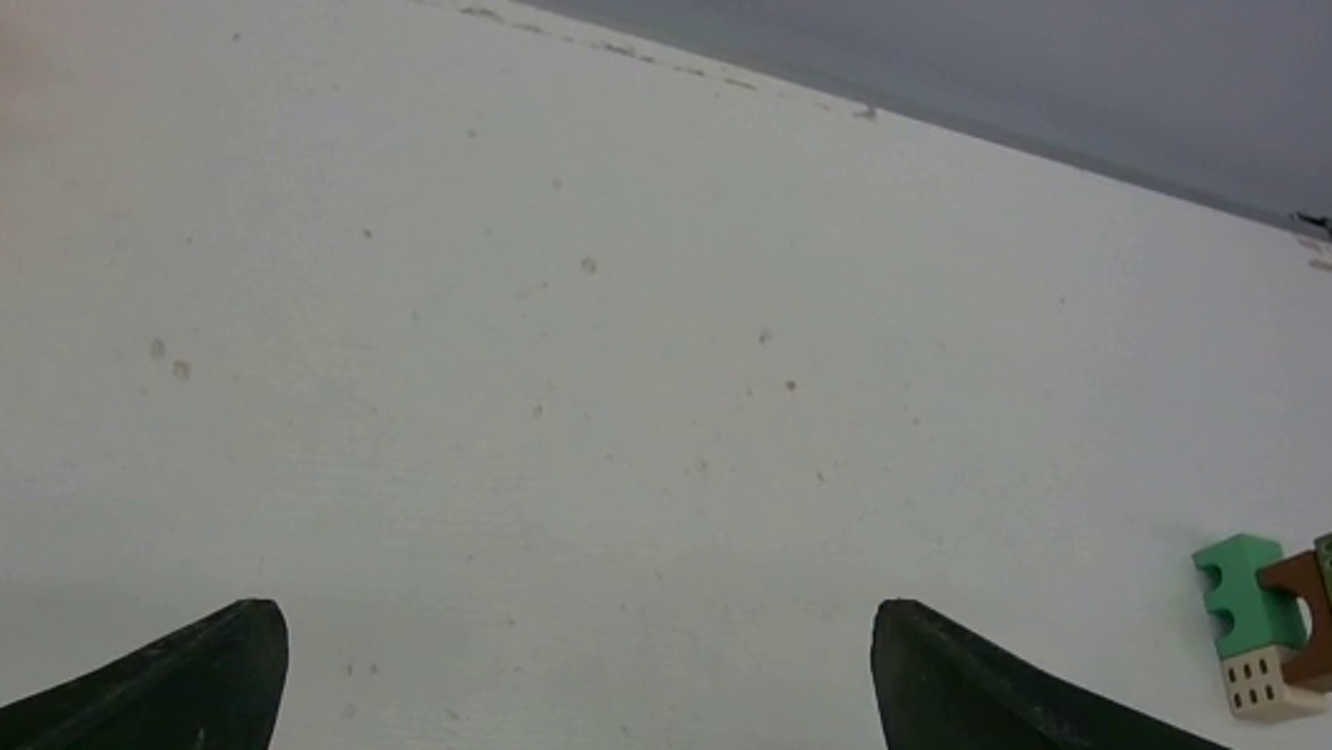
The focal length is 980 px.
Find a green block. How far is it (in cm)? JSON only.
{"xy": [1263, 618], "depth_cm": 48.3}
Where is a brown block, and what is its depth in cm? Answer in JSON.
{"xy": [1318, 668], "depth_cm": 45.8}
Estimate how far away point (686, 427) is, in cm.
42.6
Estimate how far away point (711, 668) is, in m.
0.383
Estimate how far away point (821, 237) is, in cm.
51.3
